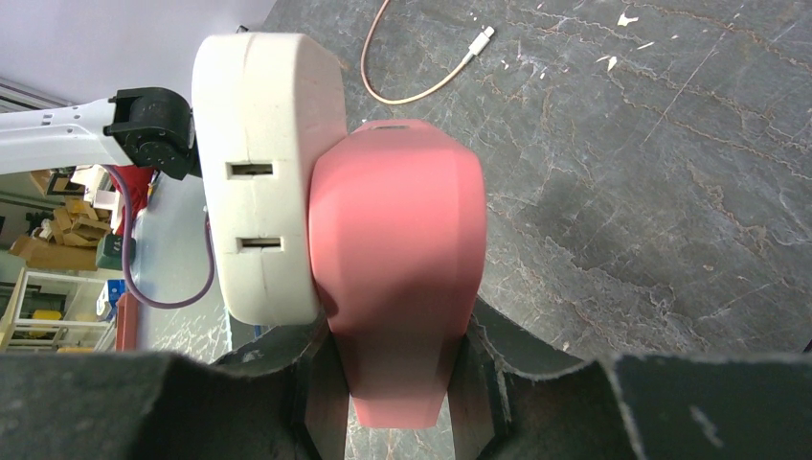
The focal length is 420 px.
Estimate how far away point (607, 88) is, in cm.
22.9
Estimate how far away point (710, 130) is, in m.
0.190
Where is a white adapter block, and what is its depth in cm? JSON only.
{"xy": [266, 76], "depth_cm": 6.5}
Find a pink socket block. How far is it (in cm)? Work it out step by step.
Pixel: (395, 186)
Edges: (313, 274), (481, 274)
Size in the image = 481 − 313 = 168 px
True size ≈ 2.9 cm
Depth = focal length × true size ÷ size in the image = 420 × 2.9 ÷ 168 = 7.2 cm
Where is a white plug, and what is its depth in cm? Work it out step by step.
Pixel: (483, 38)
Edges: (470, 53), (492, 28)
Size in the image = √((492 − 470)² + (53 − 28)²) = 33 px
True size ≈ 2.3 cm
Depth = focal length × true size ÷ size in the image = 420 × 2.3 ÷ 33 = 29.3 cm
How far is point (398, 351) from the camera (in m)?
0.078
